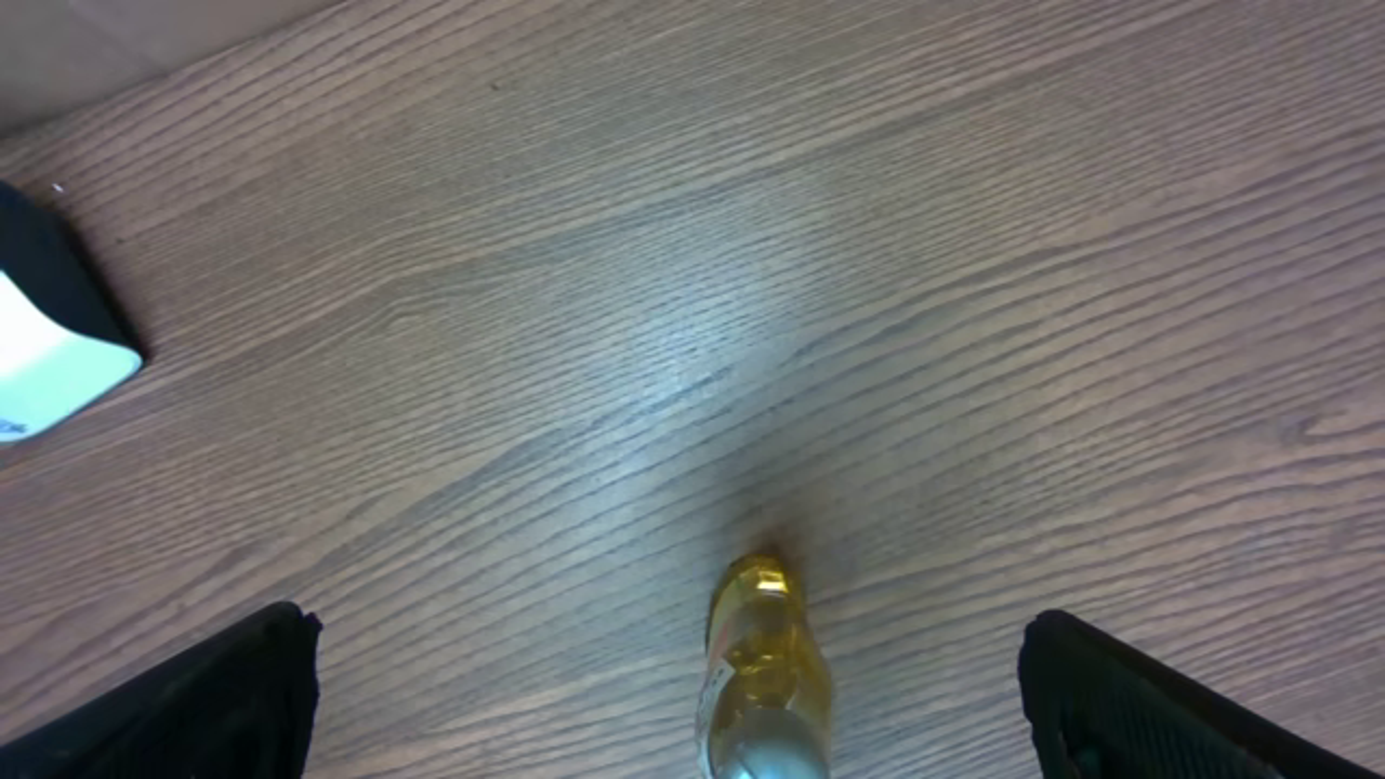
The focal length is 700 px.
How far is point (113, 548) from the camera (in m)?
0.364
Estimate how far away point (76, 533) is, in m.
0.366
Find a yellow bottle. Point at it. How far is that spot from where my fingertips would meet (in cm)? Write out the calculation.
Where the fingertips would meet: at (684, 644), depth ≈ 9.5 cm
Yellow bottle: at (762, 671), depth ≈ 20.8 cm
Ahead = object depth - fingertip depth = 20.8 - 9.5 = 11.3 cm
Right of the fingertips ≈ 2.3 cm
Down from the fingertips ≈ 5.0 cm
Distance = sqrt(ahead^2 + right^2 + down^2) = sqrt(11.3^2 + 2.3^2 + 5.0^2) = 12.6 cm
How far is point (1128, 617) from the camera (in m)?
0.329
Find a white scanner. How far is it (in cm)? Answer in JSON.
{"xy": [44, 355], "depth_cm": 32.1}
